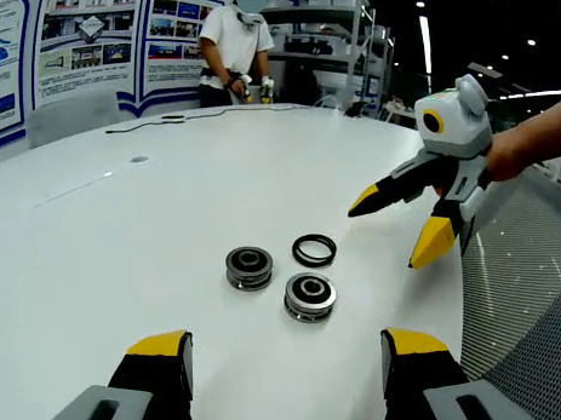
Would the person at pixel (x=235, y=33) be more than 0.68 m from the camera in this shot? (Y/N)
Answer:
Y
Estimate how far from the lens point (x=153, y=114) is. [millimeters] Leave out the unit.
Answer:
2125
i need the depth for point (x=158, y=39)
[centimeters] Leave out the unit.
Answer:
176
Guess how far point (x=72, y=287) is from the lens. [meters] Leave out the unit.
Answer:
0.17
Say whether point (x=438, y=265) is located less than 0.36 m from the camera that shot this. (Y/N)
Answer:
Y
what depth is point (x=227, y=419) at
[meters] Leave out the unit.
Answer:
0.11
